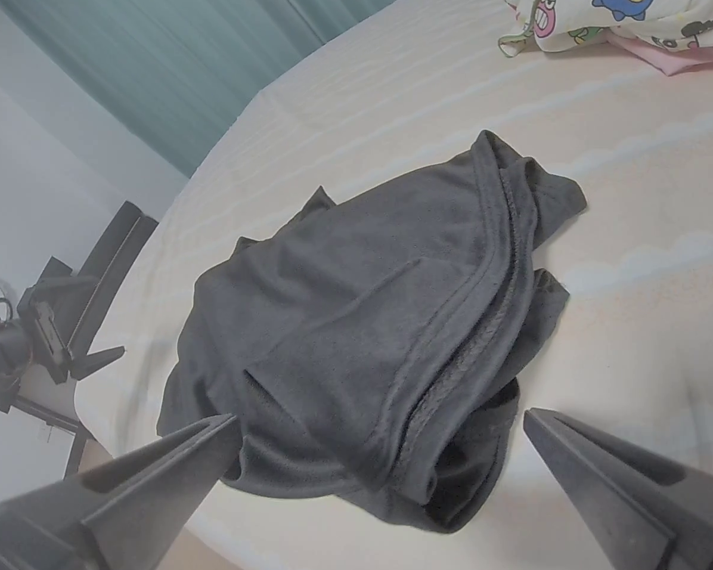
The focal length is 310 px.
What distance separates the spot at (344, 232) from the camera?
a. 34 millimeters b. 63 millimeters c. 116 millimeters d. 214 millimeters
d
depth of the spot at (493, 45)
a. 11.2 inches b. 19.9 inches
a
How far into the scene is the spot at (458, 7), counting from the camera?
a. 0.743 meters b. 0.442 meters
b
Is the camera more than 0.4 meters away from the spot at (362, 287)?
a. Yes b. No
b
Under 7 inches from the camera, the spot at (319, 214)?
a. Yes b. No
b
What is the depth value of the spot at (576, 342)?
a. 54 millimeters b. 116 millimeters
b
